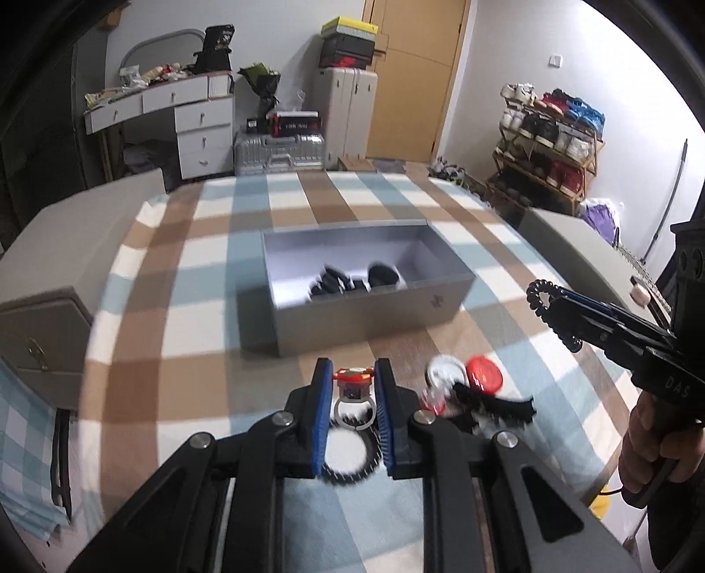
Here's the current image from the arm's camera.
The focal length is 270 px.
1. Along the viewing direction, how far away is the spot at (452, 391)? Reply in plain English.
The distance between the lens and the spot at (452, 391) is 21.3 centimeters.
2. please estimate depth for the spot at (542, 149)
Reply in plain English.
From the lens, the spot at (542, 149) is about 115.8 centimeters away.
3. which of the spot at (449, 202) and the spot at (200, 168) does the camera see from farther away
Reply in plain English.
Measured from the camera, the farther of the spot at (449, 202) and the spot at (200, 168) is the spot at (200, 168).
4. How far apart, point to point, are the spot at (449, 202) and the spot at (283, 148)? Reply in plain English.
The direct distance between the spot at (449, 202) and the spot at (283, 148) works out to 103.3 centimeters.
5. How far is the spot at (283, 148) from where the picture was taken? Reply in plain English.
From the viewpoint of this photo, the spot at (283, 148) is 118.3 centimeters away.
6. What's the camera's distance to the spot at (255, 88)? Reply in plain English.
The estimated depth of the spot at (255, 88) from the camera is 125.0 centimeters.
